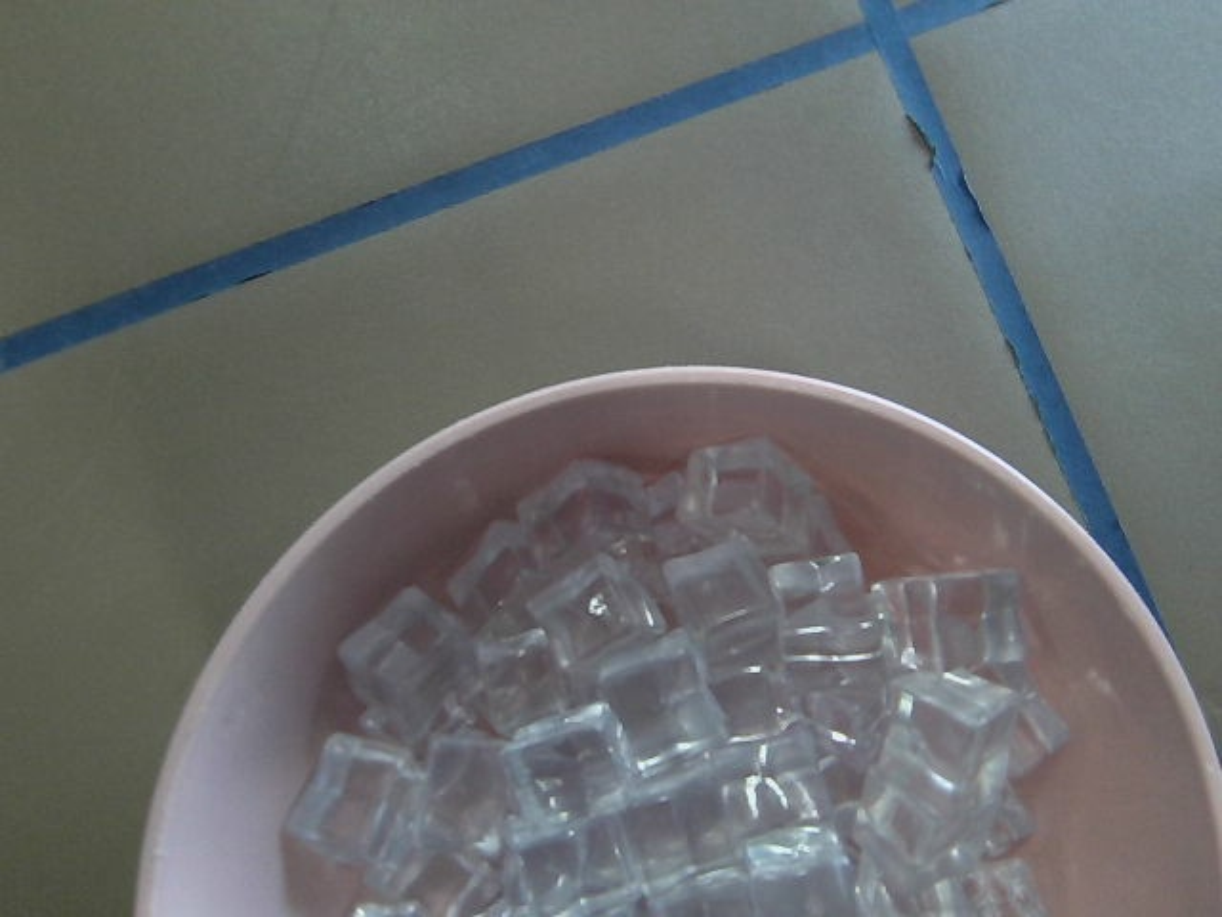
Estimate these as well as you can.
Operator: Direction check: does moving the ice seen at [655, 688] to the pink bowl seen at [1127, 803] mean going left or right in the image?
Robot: Right.
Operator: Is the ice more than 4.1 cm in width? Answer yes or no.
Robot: No.
